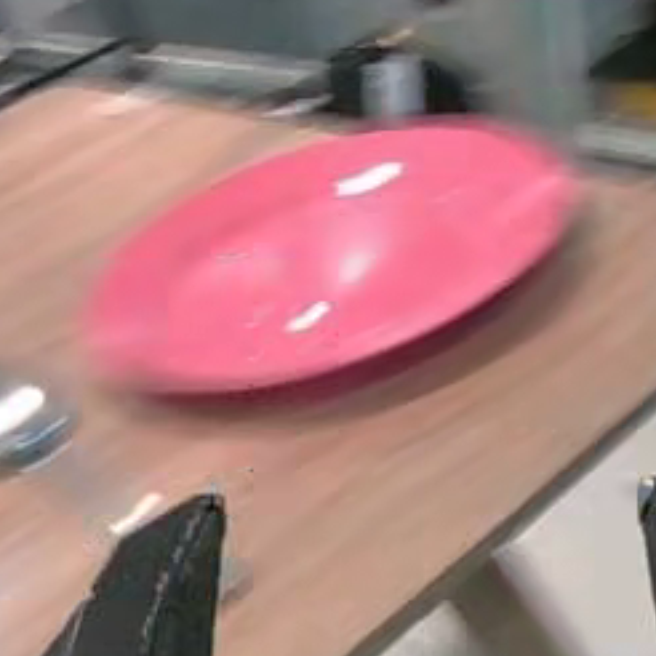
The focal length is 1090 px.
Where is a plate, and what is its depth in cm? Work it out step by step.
Pixel: (326, 246)
Edge pixels: (86, 336), (574, 174)
Apparent size = sqrt((574 - 86)^2 + (336 - 174)^2) = 514 px
Real size: about 20.8 cm
Distance = focal length * real size / apparent size = 1090 * 20.8 / 514 = 44.1 cm
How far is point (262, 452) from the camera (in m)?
0.37
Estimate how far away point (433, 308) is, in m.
0.40
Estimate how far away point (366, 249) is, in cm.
46.3
